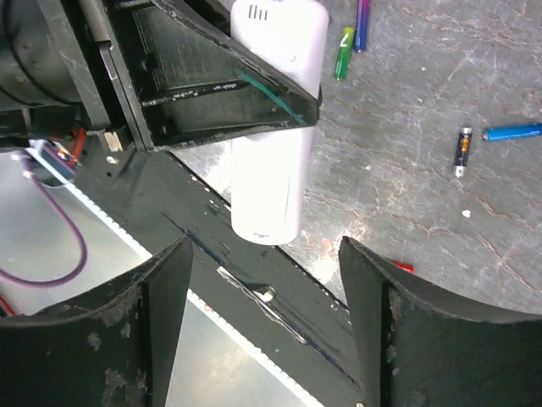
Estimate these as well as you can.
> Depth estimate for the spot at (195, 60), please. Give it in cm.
I'd say 14.7 cm.
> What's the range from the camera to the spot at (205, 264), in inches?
15.2 in from the camera.
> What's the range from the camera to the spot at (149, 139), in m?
Roughly 0.156 m.
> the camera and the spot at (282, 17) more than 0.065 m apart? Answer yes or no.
Yes.
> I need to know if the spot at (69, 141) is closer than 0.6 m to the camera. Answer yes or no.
Yes.
